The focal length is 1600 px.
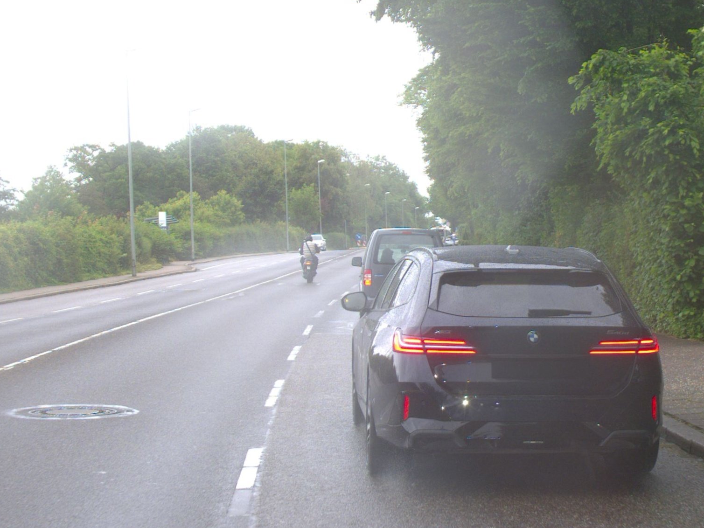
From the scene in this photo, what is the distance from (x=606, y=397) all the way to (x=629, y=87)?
49.3ft

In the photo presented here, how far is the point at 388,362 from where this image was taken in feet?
29.9

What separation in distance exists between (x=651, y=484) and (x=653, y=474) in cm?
8

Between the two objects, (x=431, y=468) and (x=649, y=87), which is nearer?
(x=431, y=468)

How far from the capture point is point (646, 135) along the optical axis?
22422 millimetres

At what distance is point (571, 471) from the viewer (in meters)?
9.15

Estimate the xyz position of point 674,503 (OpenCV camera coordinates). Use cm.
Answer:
(184, 136, 910)

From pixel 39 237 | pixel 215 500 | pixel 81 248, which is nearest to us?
pixel 215 500

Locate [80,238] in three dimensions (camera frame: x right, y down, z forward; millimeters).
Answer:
(-10592, -987, 62502)

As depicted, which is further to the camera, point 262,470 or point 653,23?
point 653,23

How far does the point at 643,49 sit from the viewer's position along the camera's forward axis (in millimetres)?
27813

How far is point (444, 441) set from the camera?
9079 millimetres

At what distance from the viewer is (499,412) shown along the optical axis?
912cm

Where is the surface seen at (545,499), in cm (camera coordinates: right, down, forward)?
(110, 133, 907)

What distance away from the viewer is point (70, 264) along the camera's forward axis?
201 ft

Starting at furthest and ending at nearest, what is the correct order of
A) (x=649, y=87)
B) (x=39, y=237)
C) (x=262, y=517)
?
(x=39, y=237), (x=649, y=87), (x=262, y=517)

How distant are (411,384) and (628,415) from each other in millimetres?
1260

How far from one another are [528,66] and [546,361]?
21.6 m

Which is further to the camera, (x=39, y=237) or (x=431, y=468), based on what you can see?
(x=39, y=237)

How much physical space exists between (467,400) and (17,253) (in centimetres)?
4582

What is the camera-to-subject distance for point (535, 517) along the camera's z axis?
9.06m

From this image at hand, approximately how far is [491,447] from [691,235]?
13615 mm

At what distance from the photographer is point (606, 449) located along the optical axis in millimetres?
9151
